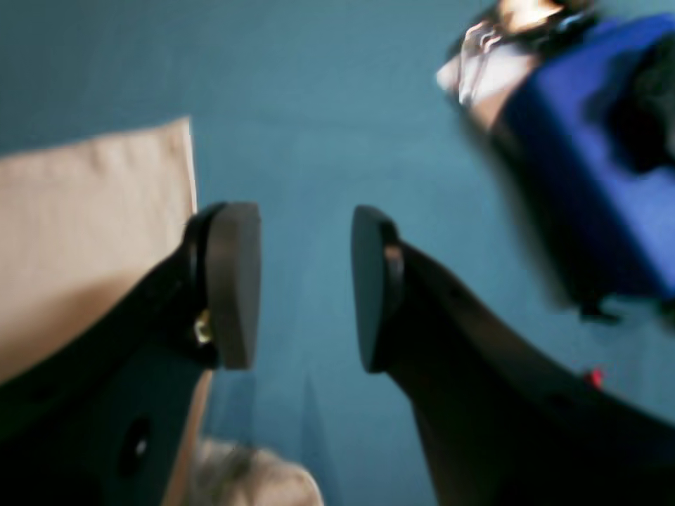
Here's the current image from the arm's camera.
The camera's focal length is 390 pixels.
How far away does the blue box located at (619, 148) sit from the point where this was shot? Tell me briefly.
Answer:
Its depth is about 19.6 cm.
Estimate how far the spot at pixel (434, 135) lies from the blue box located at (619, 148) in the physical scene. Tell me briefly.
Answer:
Close to 8.6 cm.
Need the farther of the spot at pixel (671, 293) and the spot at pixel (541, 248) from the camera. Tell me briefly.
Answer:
The spot at pixel (541, 248), it's more distant.
